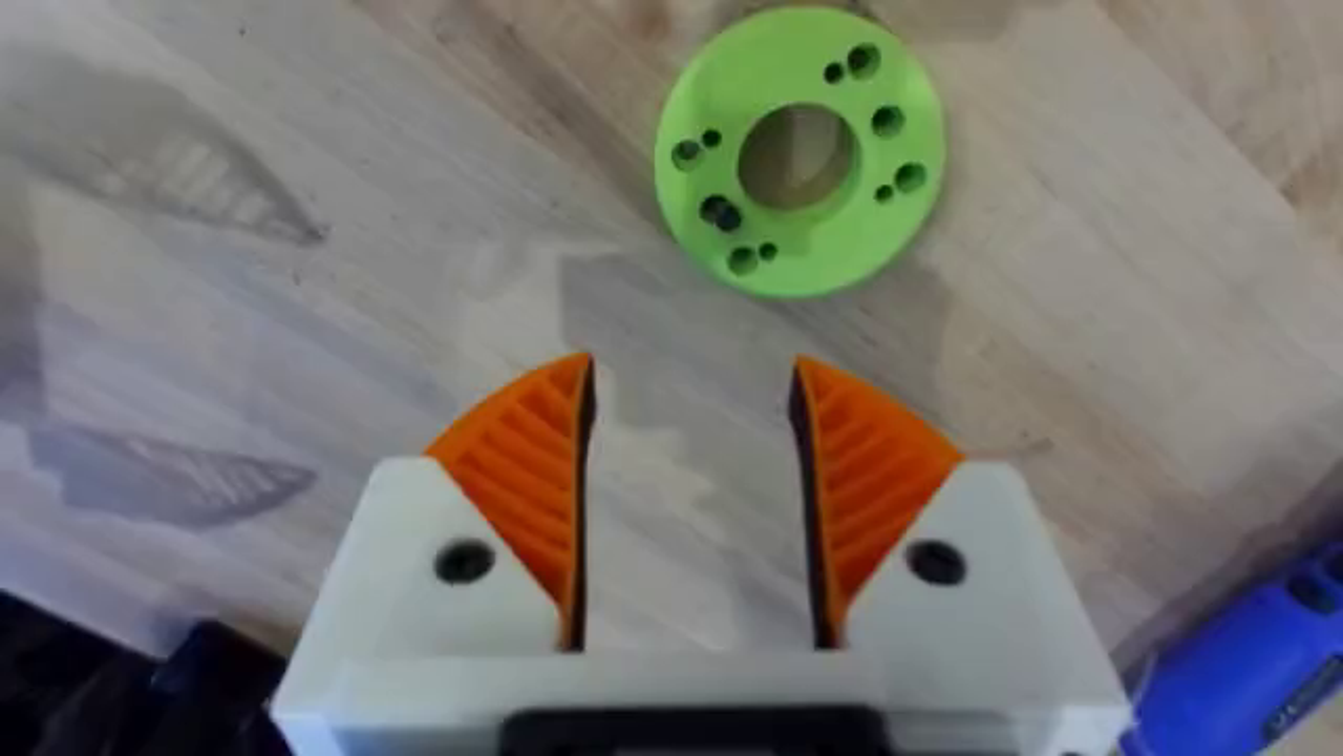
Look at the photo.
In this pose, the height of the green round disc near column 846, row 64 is 21 mm.
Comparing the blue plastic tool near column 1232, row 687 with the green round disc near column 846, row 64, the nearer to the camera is the green round disc.
